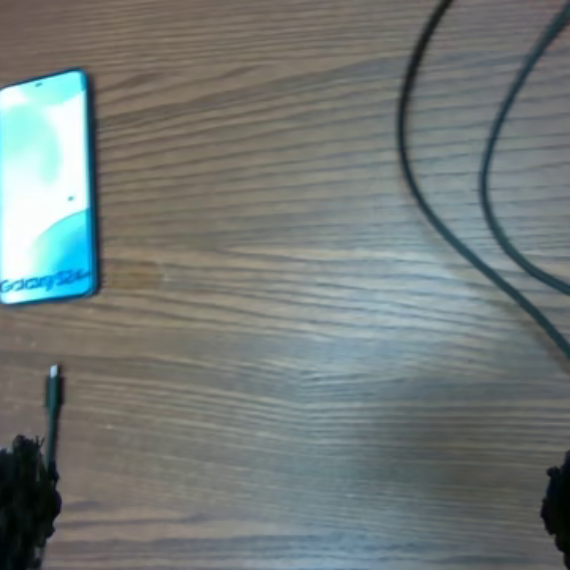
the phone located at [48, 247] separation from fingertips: 30.9 centimetres
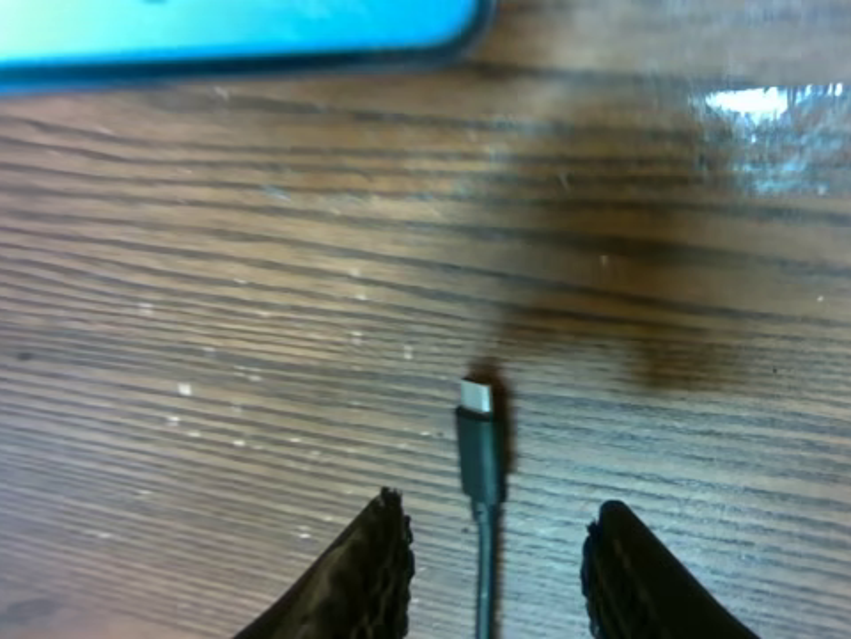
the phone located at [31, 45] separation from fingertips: 15.3 centimetres
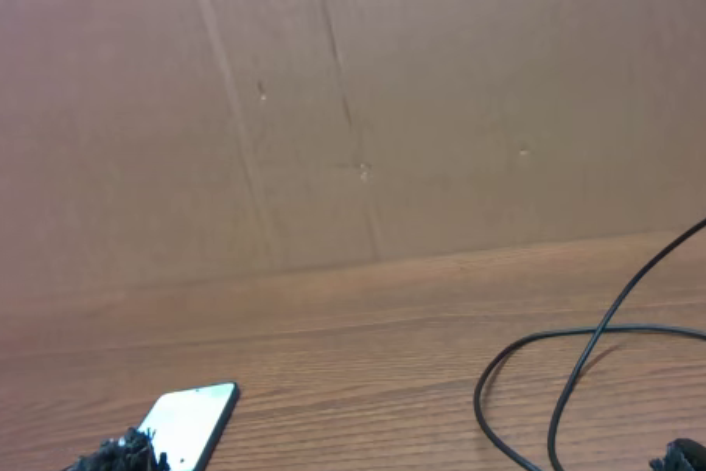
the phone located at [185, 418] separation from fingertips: 37.9 centimetres
